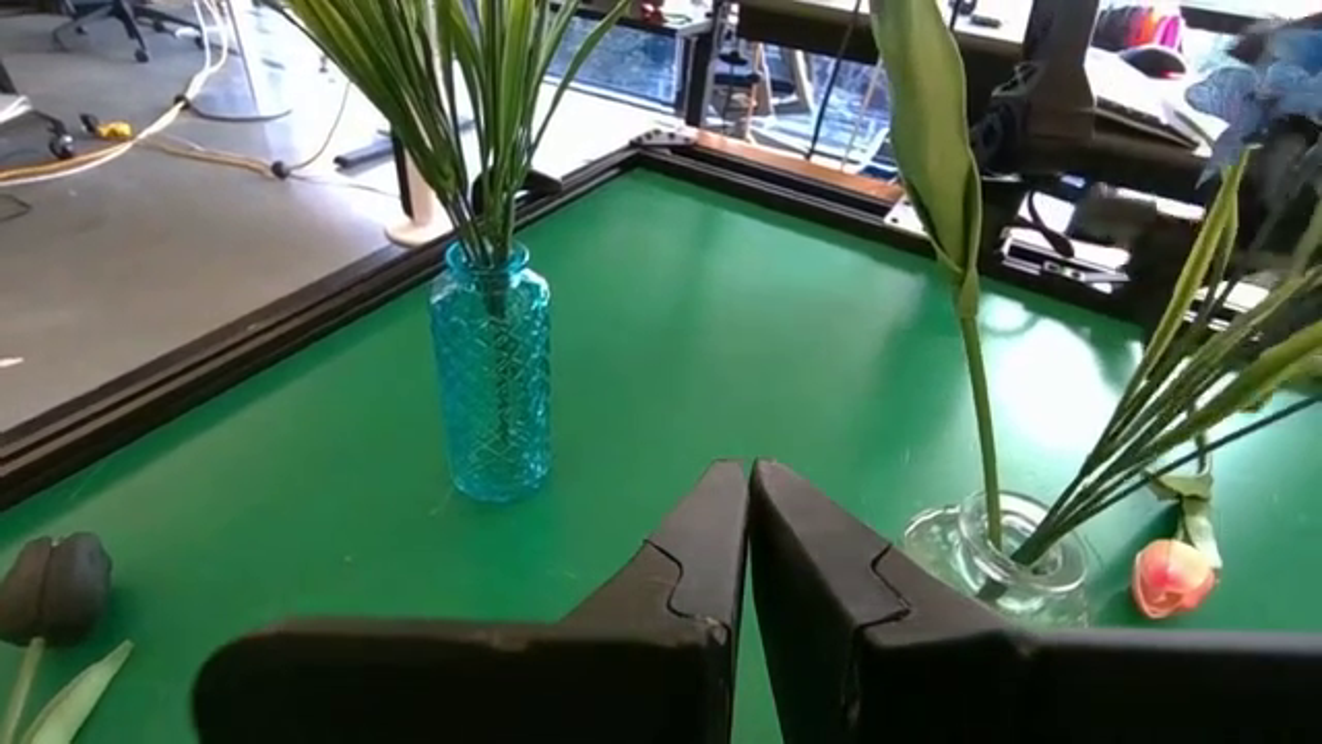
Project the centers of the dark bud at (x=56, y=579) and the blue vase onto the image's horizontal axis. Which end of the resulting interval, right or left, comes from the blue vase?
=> right
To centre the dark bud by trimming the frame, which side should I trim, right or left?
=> right
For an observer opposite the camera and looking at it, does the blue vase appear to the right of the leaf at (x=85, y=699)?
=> no
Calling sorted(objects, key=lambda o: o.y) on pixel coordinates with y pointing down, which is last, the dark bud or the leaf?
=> the leaf
